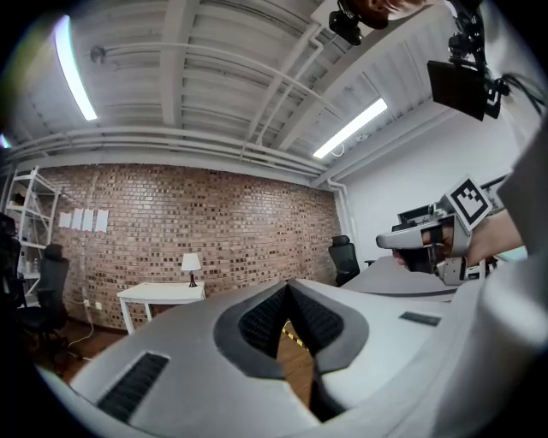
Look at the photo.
Of the spot at (x=208, y=192) and the spot at (x=324, y=244), the one farther from the camera is the spot at (x=324, y=244).
Between the spot at (x=323, y=249) and the spot at (x=285, y=275), the one lying at greater depth is the spot at (x=323, y=249).
Between the spot at (x=229, y=222) and the spot at (x=346, y=161), the nearer to the camera turns out to be the spot at (x=229, y=222).
The depth of the spot at (x=395, y=195) is 1.9 metres.
The 3D distance between the spot at (x=323, y=249) and the spot at (x=229, y=222) comes to 1.9 metres.
The actual distance between the spot at (x=324, y=244) and the spot at (x=346, y=161) is close to 1.7 metres.
